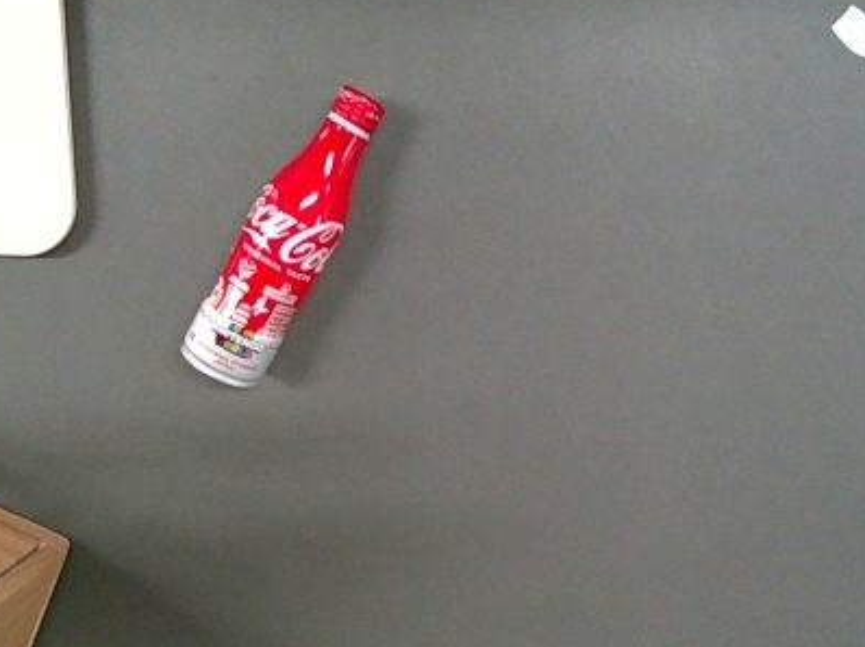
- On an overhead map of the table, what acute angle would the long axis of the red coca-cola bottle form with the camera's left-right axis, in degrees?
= 59
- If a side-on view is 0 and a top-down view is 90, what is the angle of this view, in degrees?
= 81
